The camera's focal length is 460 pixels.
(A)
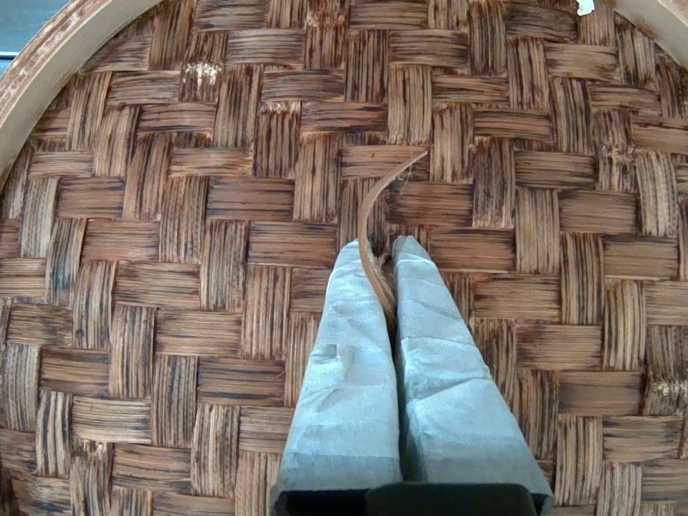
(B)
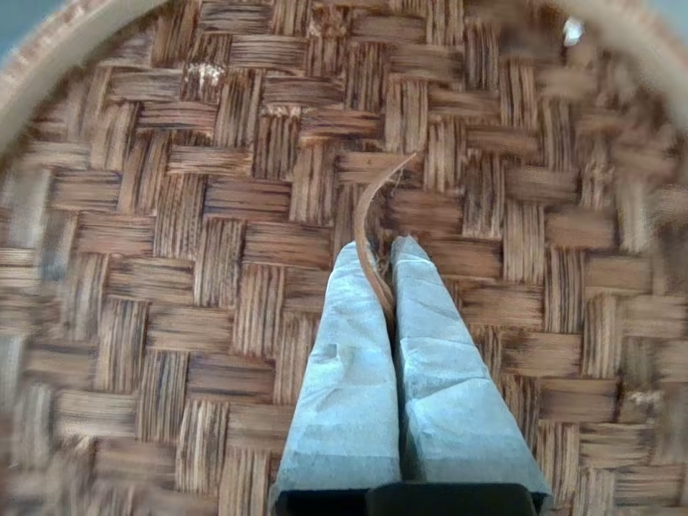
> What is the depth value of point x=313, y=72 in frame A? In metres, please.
0.137 m.
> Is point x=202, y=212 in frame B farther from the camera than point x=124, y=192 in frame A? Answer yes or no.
Yes.
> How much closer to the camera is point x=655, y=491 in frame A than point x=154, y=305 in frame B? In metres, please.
0.029 m.
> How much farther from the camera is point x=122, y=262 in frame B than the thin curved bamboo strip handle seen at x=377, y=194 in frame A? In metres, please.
0.024 m.
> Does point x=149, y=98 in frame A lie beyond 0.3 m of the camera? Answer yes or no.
No.
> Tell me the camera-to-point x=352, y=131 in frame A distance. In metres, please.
0.134 m.
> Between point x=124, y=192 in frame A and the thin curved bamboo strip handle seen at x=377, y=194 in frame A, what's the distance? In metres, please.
0.074 m.
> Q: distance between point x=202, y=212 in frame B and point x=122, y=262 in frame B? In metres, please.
0.031 m.
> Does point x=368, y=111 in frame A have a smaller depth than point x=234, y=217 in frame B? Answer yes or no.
Yes.
